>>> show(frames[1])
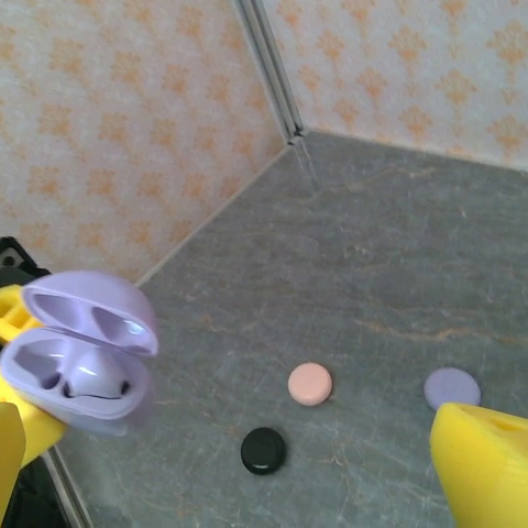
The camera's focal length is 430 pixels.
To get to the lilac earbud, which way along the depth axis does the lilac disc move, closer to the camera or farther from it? closer
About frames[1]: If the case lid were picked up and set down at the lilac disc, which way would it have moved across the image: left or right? right
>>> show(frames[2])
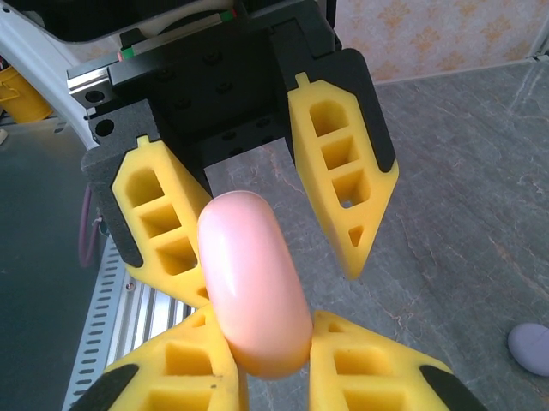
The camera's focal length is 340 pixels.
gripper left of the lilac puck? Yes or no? yes
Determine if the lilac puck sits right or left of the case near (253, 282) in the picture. right
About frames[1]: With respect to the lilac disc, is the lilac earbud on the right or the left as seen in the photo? left
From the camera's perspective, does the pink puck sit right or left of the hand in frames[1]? right
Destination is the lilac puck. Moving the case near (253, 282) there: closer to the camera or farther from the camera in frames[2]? farther
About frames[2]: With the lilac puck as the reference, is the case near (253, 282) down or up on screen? up
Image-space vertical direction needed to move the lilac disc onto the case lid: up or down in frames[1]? up
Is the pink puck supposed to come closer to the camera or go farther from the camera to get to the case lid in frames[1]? closer
